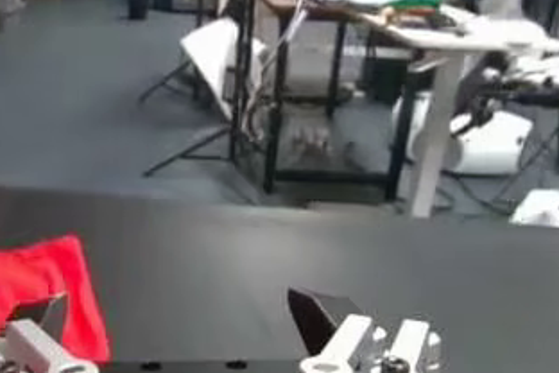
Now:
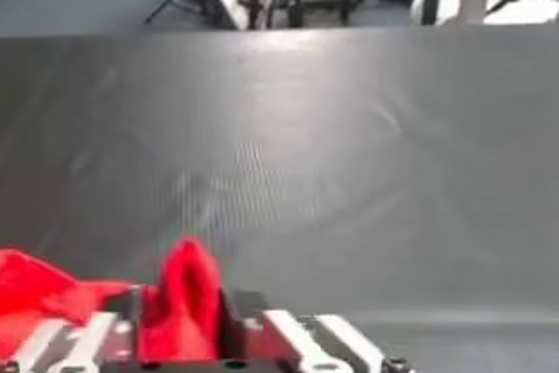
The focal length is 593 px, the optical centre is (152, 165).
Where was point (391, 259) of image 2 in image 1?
out of view
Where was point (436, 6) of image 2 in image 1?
[410, 118]
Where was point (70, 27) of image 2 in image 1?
[65, 99]
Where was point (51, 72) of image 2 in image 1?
out of view
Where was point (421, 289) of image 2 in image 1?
out of view
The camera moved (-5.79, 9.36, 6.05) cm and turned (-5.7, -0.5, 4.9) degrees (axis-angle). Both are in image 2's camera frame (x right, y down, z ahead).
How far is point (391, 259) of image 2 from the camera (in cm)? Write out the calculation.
In image 1: out of view, so can't triangulate
Depth ≈ 25.1 cm
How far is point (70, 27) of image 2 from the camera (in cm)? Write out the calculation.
In image 1: (65, 99)
Lens distortion: small
Corrected for the turn = (65, 99) rotated by (5.7, 0.5, -4.9) degrees = (61, 46)
Disparity in y = 46 − 27 = 19 px
Pixels from centre = 46 − 165 = -119 px
Depth = (focal length × move down − pixels from centre × move ahead) / disparity = (593 × 9.36 − (-119) × 6.05) / 19 = (5550.48 − (-719.95)) / 19 = 6270.43 / 19 = 330.0 cm
